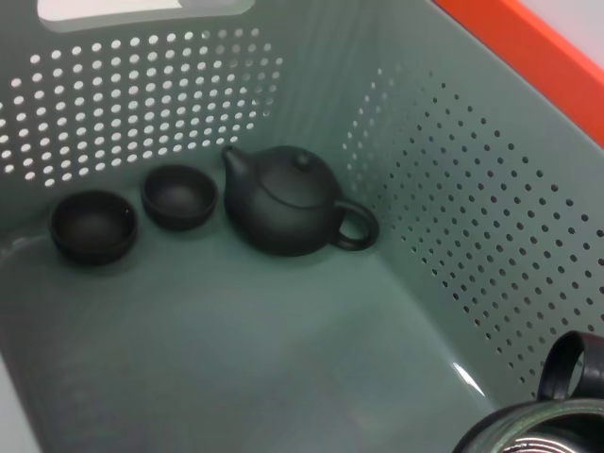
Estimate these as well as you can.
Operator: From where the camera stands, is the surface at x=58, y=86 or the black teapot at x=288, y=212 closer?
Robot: The surface at x=58, y=86.
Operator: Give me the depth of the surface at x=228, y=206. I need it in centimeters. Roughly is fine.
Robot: 38cm.
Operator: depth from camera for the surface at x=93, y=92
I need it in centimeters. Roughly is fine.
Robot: 30cm.
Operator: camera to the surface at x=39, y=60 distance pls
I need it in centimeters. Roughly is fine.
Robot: 27cm.
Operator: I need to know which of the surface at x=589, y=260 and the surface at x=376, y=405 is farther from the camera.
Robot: The surface at x=376, y=405.
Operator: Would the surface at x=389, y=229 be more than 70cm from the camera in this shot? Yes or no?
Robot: No.
